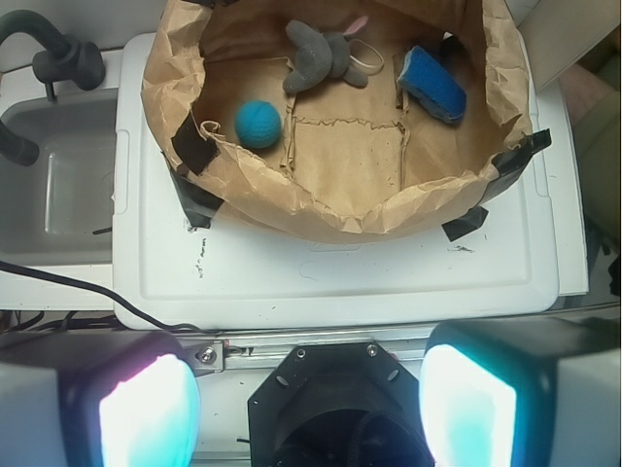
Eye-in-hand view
Prompt: Locate the blue sponge with one point. Write "skip" for anything that's not in the picture.
Response: <433, 86>

Prompt: Where in the image do you see a grey plush bunny, and how far from the camera (in cm)? Write "skip" for anything that's not in the picture.
Response: <321, 53>, 27 cm

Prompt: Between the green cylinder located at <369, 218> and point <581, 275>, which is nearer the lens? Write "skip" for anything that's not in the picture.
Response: skip

Prompt: camera to point <361, 255> distance pls
Report lengths in cm. A rough figure will do. Number only.
Response: 29

Prompt: The crumpled brown paper basin located at <321, 219> is how far from the camera? Report lengths in cm. A rough figure will do. Number only. Write "skip" for anything that's not in the picture.
Response: 17

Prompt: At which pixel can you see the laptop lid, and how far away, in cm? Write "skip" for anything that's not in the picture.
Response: skip

